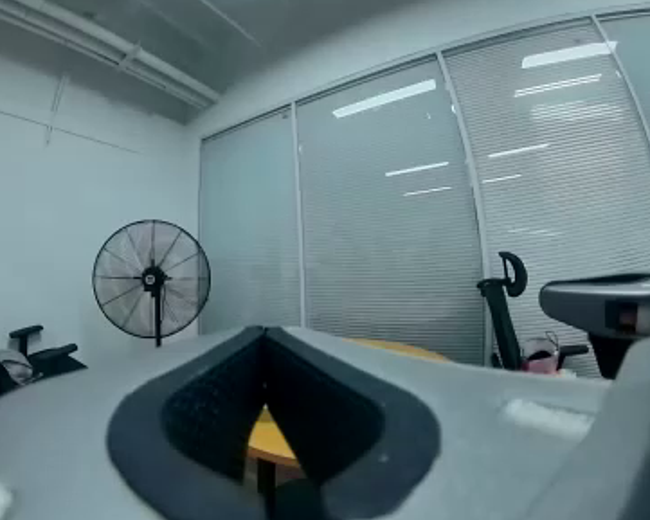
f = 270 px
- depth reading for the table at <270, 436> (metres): 0.61
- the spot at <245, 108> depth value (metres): 1.93
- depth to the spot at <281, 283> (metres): 1.87
